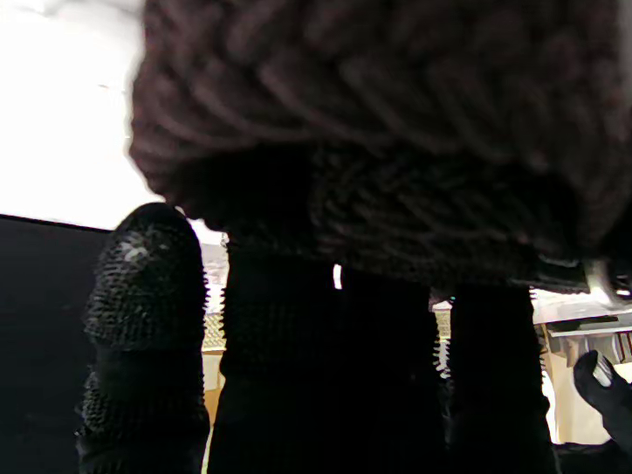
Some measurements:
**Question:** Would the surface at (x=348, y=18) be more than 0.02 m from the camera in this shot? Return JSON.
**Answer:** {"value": true}

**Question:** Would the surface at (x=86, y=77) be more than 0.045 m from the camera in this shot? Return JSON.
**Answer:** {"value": true}

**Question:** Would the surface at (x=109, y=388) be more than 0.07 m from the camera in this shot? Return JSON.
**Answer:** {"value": true}

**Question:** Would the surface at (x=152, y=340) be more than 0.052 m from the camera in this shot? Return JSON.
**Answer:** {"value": true}

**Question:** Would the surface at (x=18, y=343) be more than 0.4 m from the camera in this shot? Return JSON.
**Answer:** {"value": false}

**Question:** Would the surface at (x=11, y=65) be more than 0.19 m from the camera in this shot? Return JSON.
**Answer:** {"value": false}

